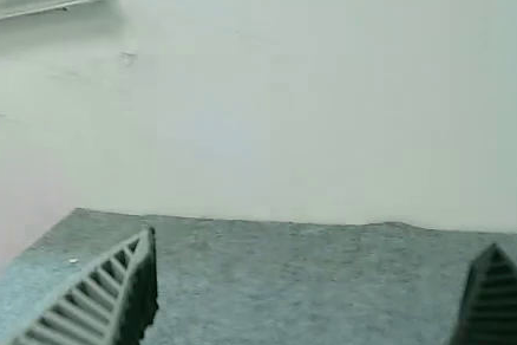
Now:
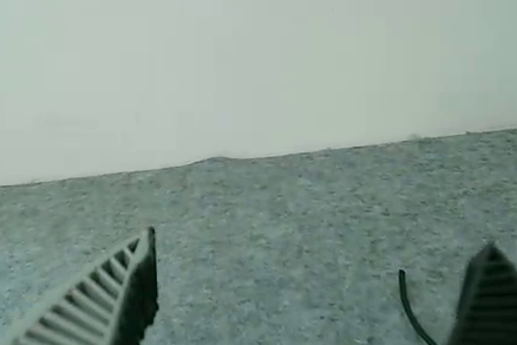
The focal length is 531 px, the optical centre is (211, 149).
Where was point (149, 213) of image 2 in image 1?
[319, 268]
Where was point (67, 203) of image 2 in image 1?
[236, 244]
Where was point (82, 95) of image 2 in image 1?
[264, 140]
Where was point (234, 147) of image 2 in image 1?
[417, 213]
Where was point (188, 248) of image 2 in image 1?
[361, 314]
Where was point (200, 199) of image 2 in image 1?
[375, 263]
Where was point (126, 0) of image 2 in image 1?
[323, 53]
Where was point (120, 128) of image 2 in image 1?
[297, 177]
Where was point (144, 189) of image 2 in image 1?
[314, 243]
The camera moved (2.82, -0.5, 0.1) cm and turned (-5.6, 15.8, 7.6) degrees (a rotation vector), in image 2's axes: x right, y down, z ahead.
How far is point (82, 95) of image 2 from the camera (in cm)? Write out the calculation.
Match in image 1: (264, 140)
Lens distortion: small
Corrected for the turn = (264, 140) rotated by (5.6, -15.8, -7.6) degrees = (111, 90)
Parallax in x = 111 − 82 = 29 px
Pixels from centre = 111 − 211 = -100 px
Depth = (focal length × move right − pixels from centre × move ahead) ÷ parallax = (531 × 2.82 − (-100) × 0.1) ÷ 29 = (1497.42 − (-10)) ÷ 29 = 1507.42 ÷ 29 = 52.0 cm
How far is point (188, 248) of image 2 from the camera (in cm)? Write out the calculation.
Match in image 1: (361, 314)
Lens distortion: small
Corrected for the turn = (361, 314) rotated by (5.6, -15.8, -7.6) degrees = (225, 242)
Parallax in x = 225 − 188 = 37 px
Pixels from centre = 225 − 211 = 14 px
Depth = (focal length × move right − pixels from centre × move ahead) ÷ parallax = (531 × 2.82 − 14 × 0.1) ÷ 37 = (1497.42 − 1.4) ÷ 37 = 1496.02 ÷ 37 = 40.4 cm
